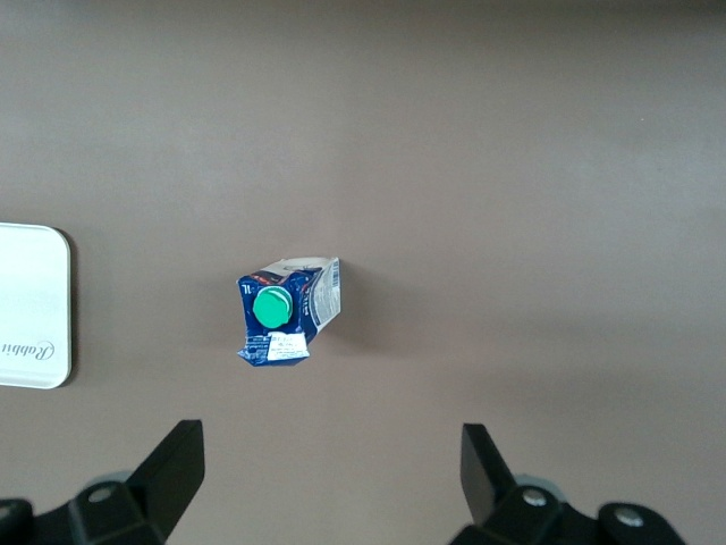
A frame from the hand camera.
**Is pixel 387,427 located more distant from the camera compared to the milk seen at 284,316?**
yes

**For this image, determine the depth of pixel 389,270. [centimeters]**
55.1 cm

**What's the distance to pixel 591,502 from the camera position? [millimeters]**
568 mm

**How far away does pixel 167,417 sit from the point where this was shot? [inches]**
23.4 in

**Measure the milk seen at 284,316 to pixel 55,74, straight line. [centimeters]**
47.2 cm

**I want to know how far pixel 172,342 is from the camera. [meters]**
0.581 m

